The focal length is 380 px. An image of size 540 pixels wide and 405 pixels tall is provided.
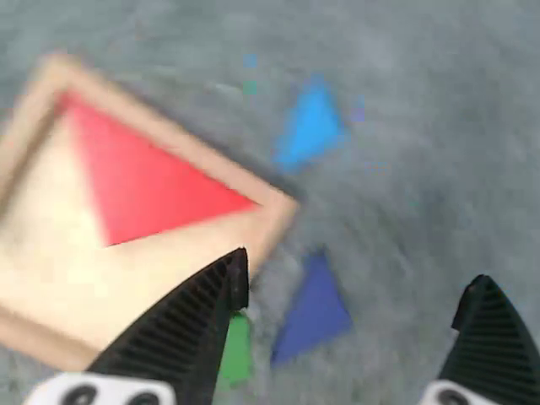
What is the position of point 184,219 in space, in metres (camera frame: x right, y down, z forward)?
(-0.037, 0.010, 0.174)

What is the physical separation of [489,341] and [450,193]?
12.0 centimetres

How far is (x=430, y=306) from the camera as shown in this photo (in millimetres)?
212

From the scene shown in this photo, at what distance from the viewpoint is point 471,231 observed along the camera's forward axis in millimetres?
202

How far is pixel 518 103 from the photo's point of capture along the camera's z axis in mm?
189

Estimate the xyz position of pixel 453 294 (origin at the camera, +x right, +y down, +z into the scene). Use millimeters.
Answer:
(102, 53, 210)

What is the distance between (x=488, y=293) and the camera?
10.5cm

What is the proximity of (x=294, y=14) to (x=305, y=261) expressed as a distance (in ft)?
0.375

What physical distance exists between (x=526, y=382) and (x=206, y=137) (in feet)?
0.460

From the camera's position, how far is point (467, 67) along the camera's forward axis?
0.593 ft

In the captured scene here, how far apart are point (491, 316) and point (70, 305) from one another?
172mm

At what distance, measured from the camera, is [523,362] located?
82 mm

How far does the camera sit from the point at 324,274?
187 mm

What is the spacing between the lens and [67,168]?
167 millimetres

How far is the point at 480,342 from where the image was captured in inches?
3.48

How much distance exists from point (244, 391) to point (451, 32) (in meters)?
0.207

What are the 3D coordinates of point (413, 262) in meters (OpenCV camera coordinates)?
(0.078, 0.034, 0.202)

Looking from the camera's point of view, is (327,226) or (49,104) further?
(327,226)

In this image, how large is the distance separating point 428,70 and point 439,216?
7.2 centimetres

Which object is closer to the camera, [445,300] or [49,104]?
[49,104]

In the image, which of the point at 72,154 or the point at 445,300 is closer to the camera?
the point at 72,154
